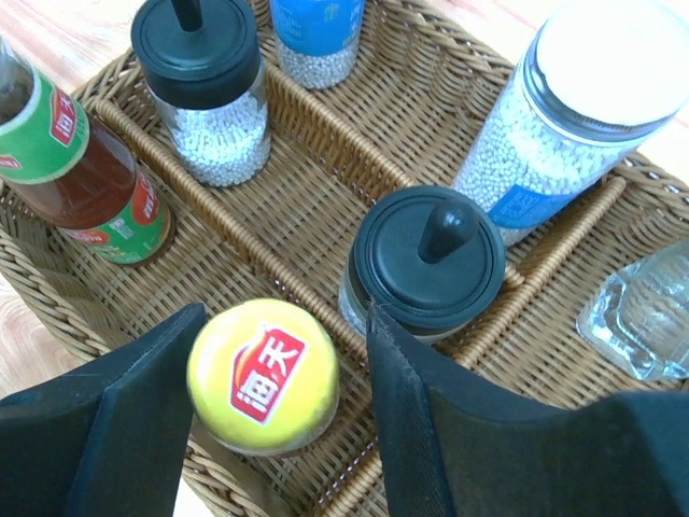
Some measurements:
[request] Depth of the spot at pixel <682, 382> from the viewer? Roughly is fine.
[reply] about 29 cm
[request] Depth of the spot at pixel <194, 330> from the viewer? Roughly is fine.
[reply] about 13 cm
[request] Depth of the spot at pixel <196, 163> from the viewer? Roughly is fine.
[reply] about 28 cm
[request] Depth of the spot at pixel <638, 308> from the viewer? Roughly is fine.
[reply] about 25 cm
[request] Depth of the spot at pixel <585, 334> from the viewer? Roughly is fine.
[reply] about 29 cm
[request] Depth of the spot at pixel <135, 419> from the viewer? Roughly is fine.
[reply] about 8 cm
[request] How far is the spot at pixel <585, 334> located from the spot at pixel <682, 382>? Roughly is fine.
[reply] about 6 cm
